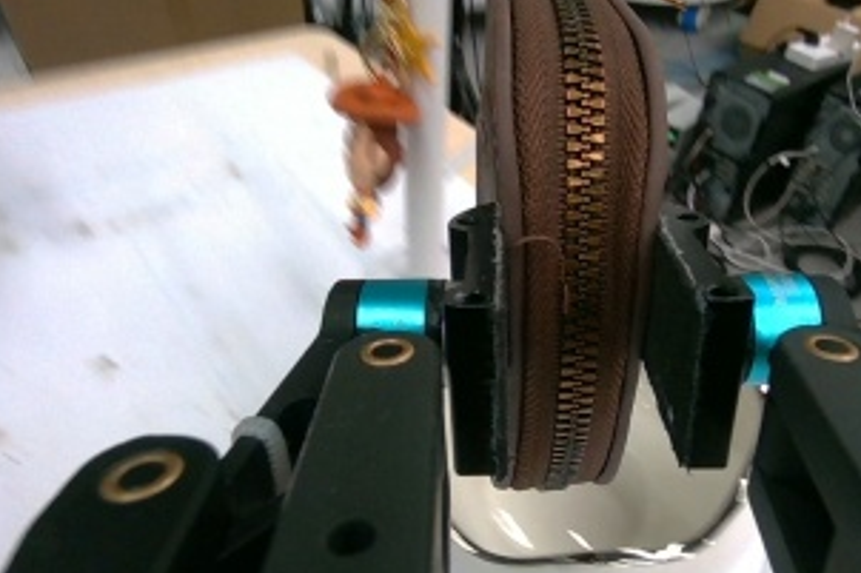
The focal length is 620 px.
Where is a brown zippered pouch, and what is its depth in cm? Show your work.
Position in the image: (571, 118)
Endpoints: (499, 219), (652, 225)
Span in pixels = √((652 − 499)² + (225 − 219)²) = 153 px
Actual span ≈ 2.5 cm
Distance from the camera = focal length × actual span ÷ span in pixels = 620 × 2.5 ÷ 153 = 10.1 cm
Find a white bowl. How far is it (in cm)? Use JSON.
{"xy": [594, 554], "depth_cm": 16.3}
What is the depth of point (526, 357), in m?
0.101
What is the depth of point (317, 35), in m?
0.665
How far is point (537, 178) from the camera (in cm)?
9.5
